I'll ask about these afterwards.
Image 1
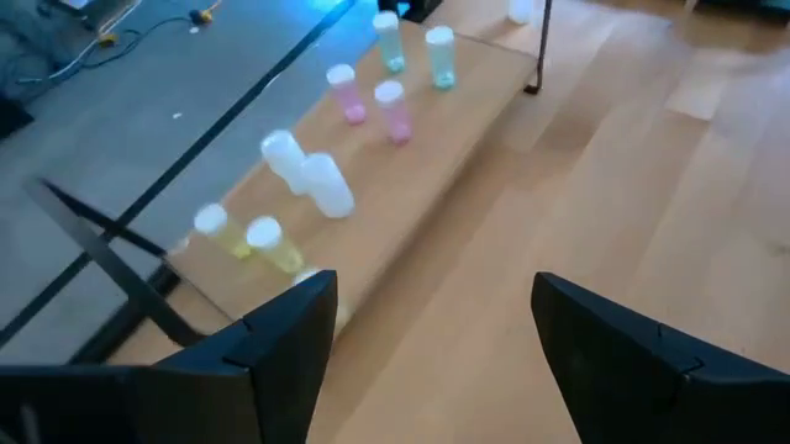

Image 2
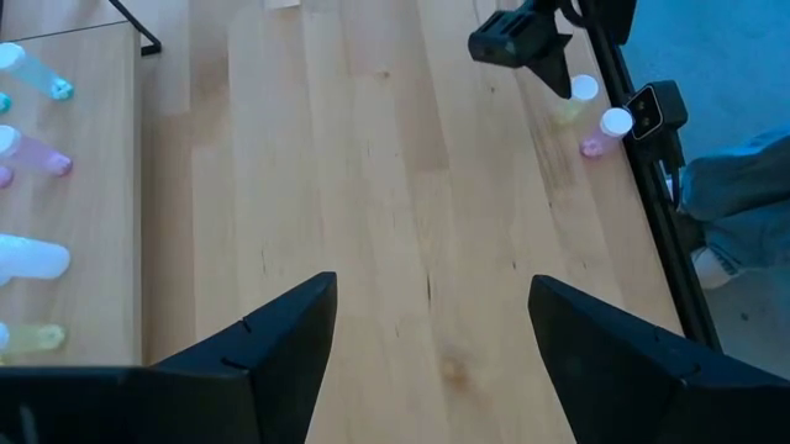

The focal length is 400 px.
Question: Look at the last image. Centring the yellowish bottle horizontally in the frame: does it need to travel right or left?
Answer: Right.

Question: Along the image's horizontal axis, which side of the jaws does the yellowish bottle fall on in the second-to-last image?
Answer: Left.

